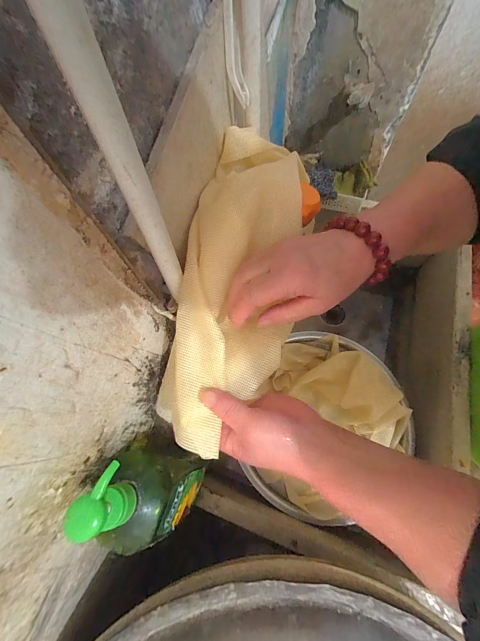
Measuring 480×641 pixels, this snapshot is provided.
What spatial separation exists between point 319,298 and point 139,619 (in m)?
0.368

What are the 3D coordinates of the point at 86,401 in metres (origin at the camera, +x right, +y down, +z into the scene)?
(-0.134, 0.071, 0.229)

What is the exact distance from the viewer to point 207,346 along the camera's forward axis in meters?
0.259

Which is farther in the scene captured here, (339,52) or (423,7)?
(339,52)

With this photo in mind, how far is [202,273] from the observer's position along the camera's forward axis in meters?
0.261

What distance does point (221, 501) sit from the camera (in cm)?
44.9

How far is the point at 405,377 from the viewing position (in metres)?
0.662

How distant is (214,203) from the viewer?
27.8 cm

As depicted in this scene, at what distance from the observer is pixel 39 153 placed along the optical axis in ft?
0.439

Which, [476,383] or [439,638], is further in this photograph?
[476,383]

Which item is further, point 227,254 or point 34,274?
point 227,254

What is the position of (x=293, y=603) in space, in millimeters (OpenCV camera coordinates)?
(55, 293, 273)

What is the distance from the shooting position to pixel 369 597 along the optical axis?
27.1cm

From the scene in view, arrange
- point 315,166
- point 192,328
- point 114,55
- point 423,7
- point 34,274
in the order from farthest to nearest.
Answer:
point 315,166 > point 423,7 > point 192,328 > point 114,55 > point 34,274

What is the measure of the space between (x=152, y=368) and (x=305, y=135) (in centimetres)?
62.7

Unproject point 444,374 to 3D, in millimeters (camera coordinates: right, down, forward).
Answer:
(486, 129, 627)

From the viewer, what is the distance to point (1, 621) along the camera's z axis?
0.212 metres

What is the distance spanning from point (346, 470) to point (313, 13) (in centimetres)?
70.0

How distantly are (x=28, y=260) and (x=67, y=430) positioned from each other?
0.476ft

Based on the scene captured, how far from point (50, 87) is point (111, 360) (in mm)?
194

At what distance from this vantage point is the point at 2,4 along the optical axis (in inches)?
4.63

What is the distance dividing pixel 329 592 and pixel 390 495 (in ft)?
0.573

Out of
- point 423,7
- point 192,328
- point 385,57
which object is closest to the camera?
point 192,328
